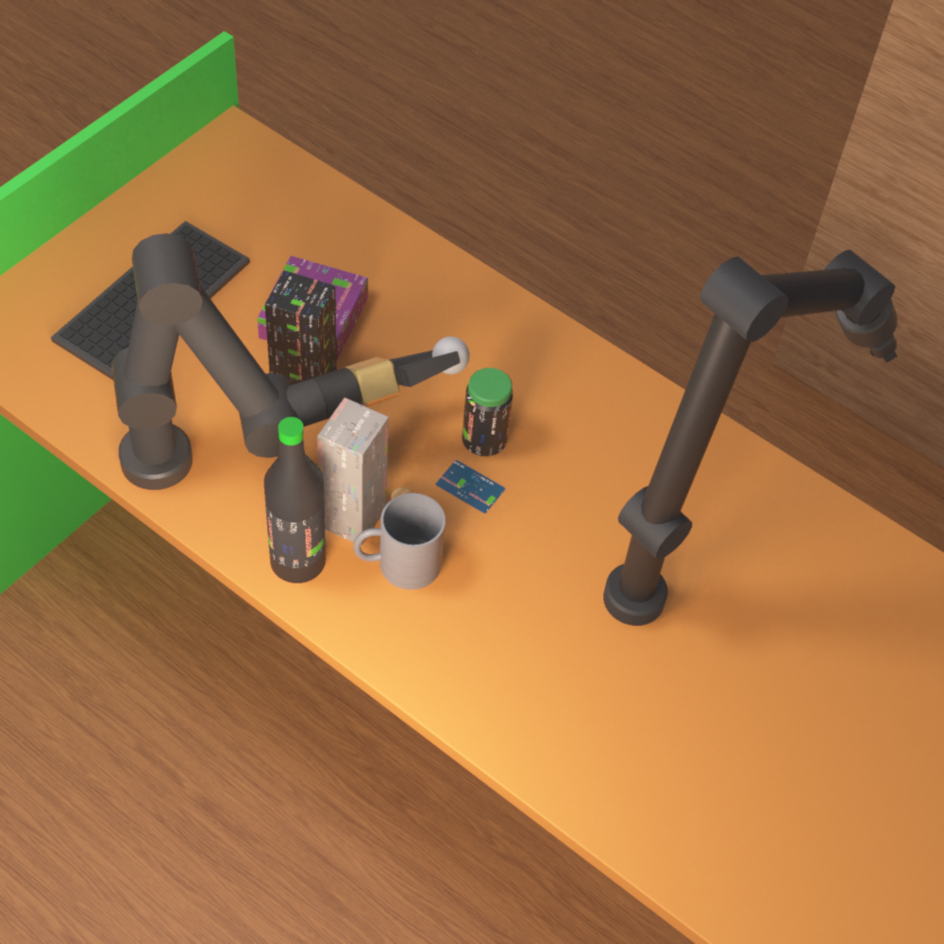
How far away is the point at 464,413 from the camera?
2.27 metres

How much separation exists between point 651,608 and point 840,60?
228.4 cm

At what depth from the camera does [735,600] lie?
219.9 centimetres

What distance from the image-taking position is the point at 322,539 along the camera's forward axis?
2128 mm

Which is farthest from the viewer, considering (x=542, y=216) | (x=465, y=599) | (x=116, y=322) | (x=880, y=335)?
(x=542, y=216)

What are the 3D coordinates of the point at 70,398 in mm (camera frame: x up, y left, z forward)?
(106, 580, 2330)

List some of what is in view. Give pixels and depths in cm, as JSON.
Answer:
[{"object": "box", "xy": [301, 328], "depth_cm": 219.9}, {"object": "card", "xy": [470, 486], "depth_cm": 228.2}]

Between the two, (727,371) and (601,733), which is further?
(601,733)

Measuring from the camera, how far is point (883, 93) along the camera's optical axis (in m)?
2.77

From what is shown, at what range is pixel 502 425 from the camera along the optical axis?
225.9 cm

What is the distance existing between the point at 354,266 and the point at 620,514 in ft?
2.34

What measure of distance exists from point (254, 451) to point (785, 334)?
1.53 meters

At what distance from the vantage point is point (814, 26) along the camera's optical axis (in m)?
4.04

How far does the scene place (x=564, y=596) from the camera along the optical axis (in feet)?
7.18

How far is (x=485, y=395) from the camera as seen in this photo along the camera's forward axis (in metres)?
2.21

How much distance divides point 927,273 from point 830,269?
1.14m

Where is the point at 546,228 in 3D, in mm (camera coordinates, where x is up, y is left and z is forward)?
(540, -165, 3583)
